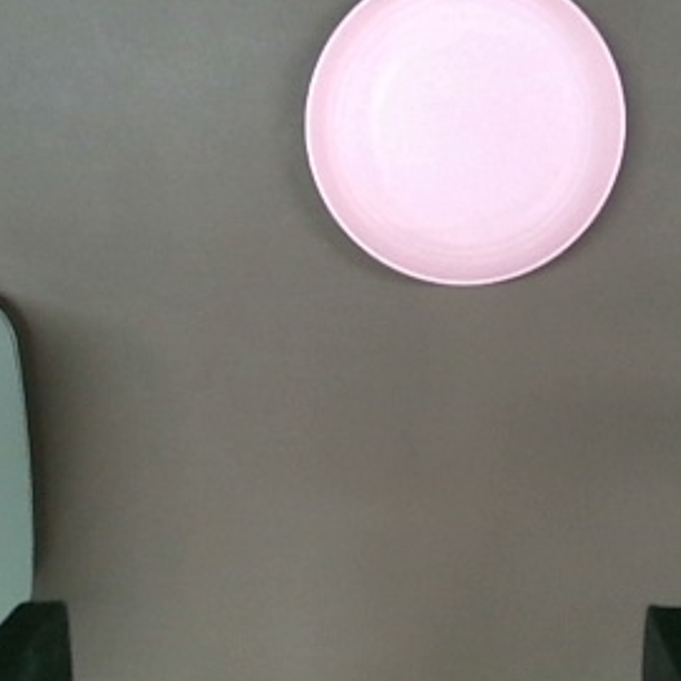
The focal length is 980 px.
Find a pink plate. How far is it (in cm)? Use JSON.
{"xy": [468, 116], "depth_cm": 63.1}
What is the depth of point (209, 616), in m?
0.691
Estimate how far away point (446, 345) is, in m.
0.660
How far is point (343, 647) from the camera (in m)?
0.693
